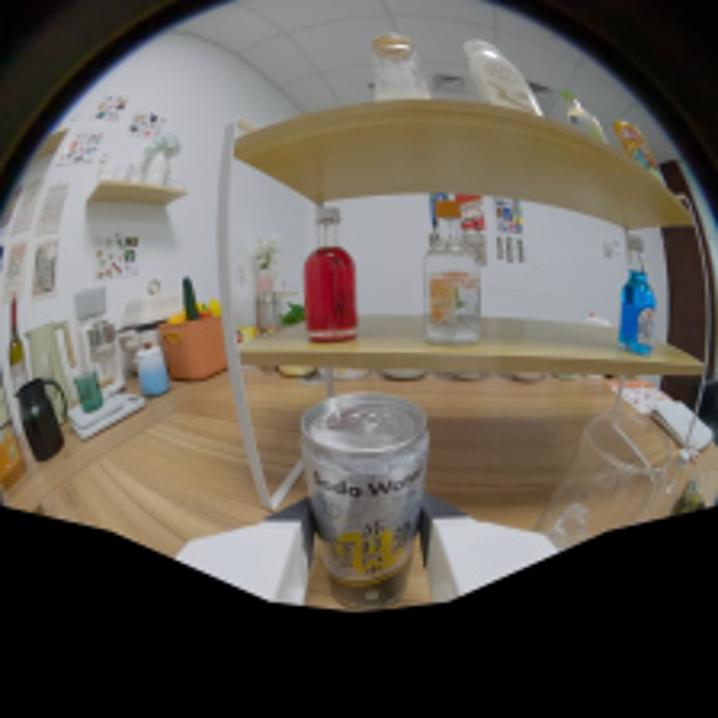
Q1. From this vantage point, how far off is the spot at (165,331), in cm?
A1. 57.6

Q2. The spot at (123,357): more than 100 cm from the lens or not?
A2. Nope.

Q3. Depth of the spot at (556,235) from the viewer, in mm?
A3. 1525

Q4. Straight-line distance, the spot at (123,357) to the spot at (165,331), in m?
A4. 0.270

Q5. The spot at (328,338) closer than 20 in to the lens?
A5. Yep.

